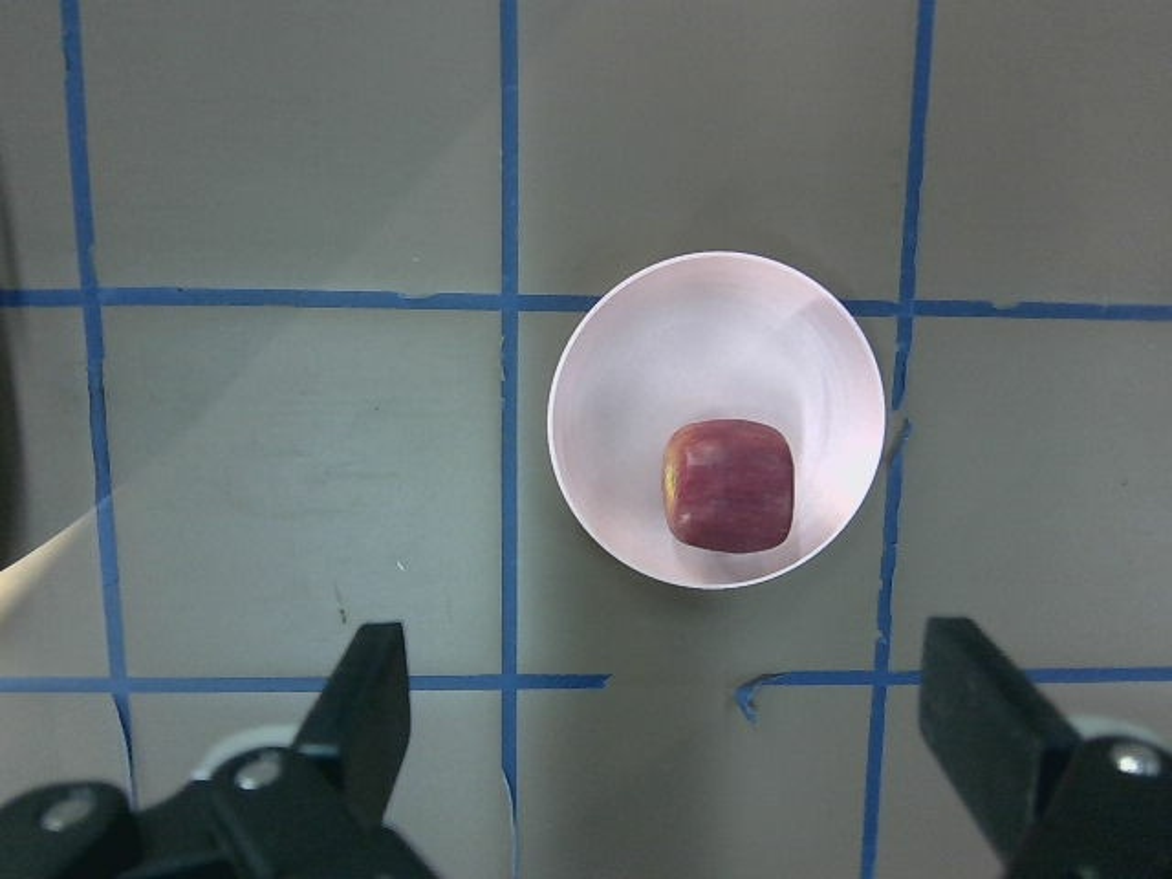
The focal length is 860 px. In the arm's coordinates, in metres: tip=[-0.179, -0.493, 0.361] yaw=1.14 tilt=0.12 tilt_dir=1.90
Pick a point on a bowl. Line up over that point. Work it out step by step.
Bowl: pixel (705, 337)
Where the gripper would land: (583, 430)
Gap right in the picture ≈ 0.074 m
Gap up in the picture ≈ 0.053 m
Picture right, in the arm's axes = (cos(yaw), sin(yaw)) = (cos(1.14), sin(1.14)) = (0.418, 0.909)
Picture up, in the arm's axes = (-sin(yaw), cos(yaw)) = (-0.909, 0.418)
Move = gap right · picture right + gap up · picture up = 0.074 · (0.418, 0.909) + 0.053 · (-0.909, 0.418) = (-0.017, 0.089) m
New position = tip + move = (-0.179, -0.493) + (-0.017, 0.089) = (-0.196, -0.404) m
Distance to move = √((-0.017)² + 0.089²) = 0.091 m
Lined up before the move (within 0.02 m)? 0.091 ≥ 0.02, so no
